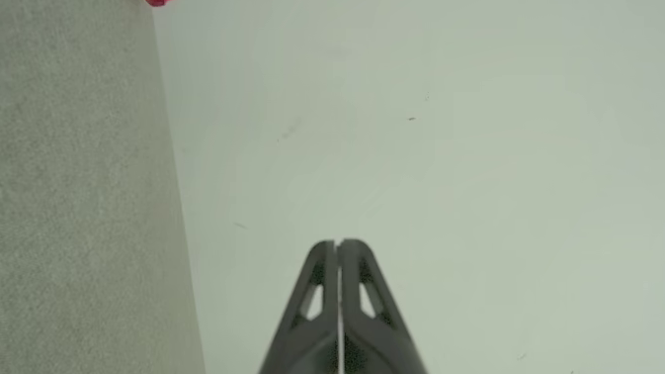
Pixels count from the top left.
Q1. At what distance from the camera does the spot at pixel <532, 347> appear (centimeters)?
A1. 84.9 centimeters.

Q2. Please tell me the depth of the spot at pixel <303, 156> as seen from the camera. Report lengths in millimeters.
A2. Approximately 674 millimeters.

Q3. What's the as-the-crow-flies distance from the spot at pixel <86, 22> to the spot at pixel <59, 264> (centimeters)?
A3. About 11.1 centimeters apart.

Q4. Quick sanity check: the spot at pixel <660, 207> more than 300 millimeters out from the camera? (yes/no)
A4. Yes.

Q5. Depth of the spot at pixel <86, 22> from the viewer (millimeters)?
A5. About 223 millimeters from the camera.

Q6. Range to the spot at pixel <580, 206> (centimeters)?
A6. The depth is 71.0 centimeters.

